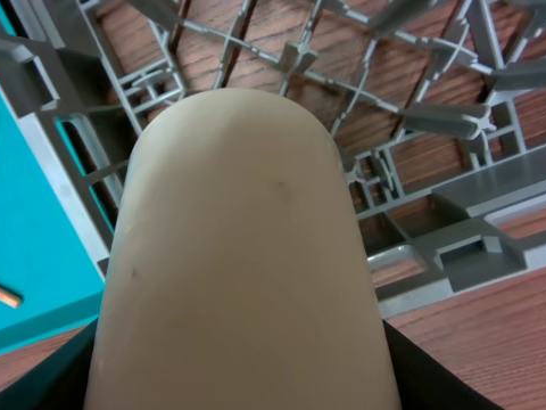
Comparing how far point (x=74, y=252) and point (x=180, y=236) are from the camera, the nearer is point (x=180, y=236).
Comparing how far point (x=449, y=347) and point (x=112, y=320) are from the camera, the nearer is point (x=112, y=320).
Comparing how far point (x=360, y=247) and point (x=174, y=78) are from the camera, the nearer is point (x=360, y=247).
